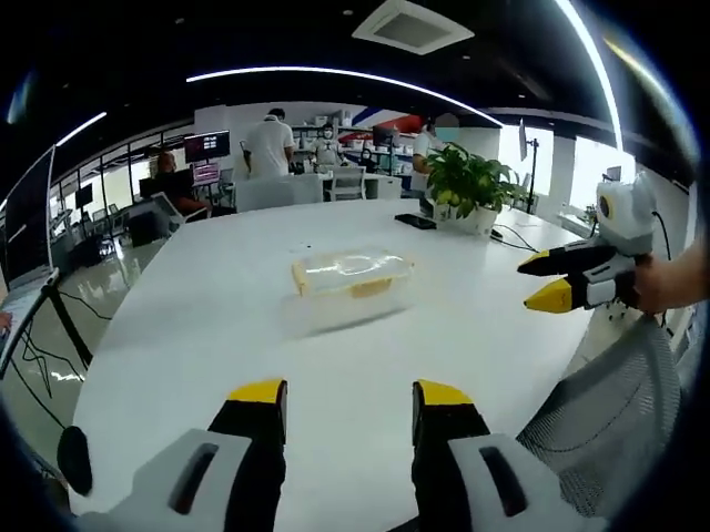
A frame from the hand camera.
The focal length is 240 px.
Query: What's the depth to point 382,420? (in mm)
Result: Looks like 202 millimetres.
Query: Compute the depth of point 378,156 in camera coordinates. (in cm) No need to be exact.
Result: Estimated at 448 centimetres.
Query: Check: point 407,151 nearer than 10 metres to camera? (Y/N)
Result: Y
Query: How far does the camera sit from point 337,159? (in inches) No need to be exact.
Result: Close to 170 inches.
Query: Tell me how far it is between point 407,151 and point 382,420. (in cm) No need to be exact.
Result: Looks like 597 centimetres.
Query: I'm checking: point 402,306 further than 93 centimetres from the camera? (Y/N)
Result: N
